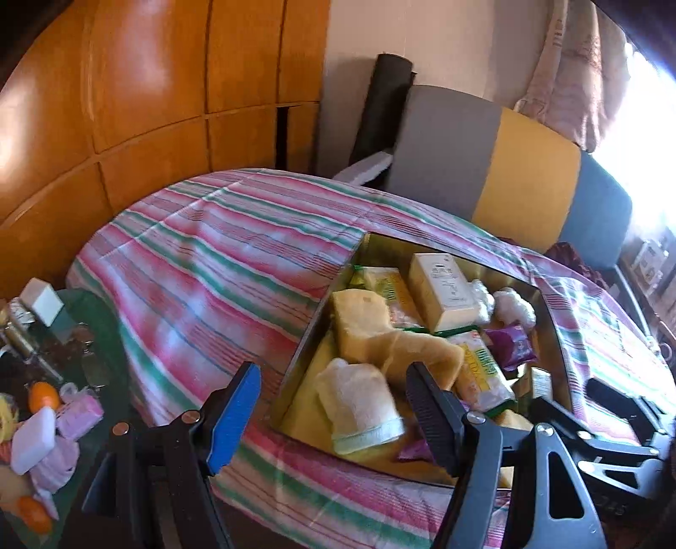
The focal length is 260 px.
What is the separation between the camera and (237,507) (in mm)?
144

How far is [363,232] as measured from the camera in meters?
0.426

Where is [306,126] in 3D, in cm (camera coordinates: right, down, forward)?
(-12.9, -83.2, 109.2)

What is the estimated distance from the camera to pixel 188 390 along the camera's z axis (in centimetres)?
20.7

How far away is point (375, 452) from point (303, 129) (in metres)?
1.317

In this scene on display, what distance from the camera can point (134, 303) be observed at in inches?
10.57

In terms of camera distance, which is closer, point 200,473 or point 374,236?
point 200,473

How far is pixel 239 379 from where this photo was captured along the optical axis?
3.80 inches

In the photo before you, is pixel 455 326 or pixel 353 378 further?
pixel 455 326

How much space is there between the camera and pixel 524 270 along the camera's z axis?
1.304 ft

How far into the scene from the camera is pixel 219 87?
22.79 inches

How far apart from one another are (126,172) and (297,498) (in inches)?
29.89

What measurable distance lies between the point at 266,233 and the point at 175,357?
0.248 metres

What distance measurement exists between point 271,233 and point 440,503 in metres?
0.420

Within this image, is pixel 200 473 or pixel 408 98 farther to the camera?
pixel 408 98

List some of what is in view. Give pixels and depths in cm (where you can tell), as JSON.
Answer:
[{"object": "rolled cloth", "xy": [359, 406], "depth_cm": 17.5}, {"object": "white block", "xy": [32, 439]}]

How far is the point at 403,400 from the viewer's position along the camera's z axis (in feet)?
0.716

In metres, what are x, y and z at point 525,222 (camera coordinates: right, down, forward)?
(0.745, -0.277, 0.769)
